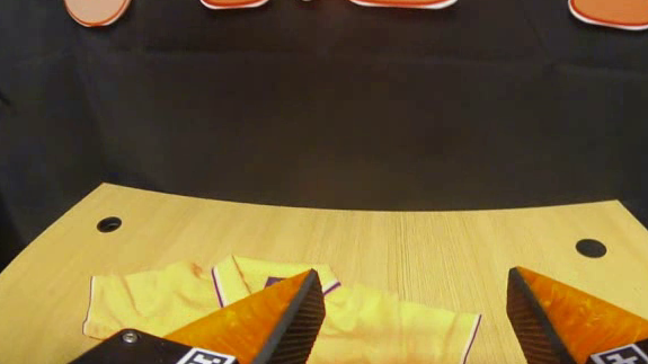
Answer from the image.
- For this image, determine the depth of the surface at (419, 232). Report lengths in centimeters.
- 55.7 centimeters.
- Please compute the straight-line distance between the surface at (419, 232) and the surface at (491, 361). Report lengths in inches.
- 10.8 inches.
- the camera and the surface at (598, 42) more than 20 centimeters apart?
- Yes.
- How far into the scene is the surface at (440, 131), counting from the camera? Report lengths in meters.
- 0.512 meters.
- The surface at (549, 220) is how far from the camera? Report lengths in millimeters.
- 526 millimeters.
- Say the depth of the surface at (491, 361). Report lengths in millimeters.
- 318 millimeters.
